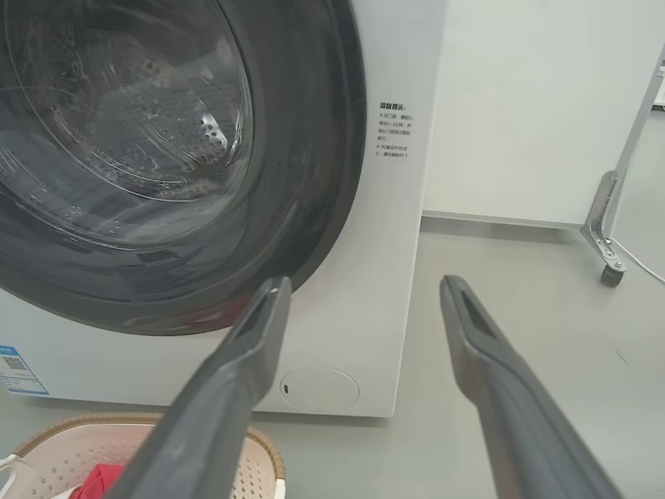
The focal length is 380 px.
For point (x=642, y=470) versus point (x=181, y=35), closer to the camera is point (x=181, y=35).
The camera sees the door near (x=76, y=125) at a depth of 433 millimeters.
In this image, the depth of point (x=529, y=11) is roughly 803 millimeters.
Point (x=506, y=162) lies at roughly 964 millimeters from the camera.
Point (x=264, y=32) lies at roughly 319 millimeters from the camera.
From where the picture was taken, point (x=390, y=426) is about 589 millimeters away.
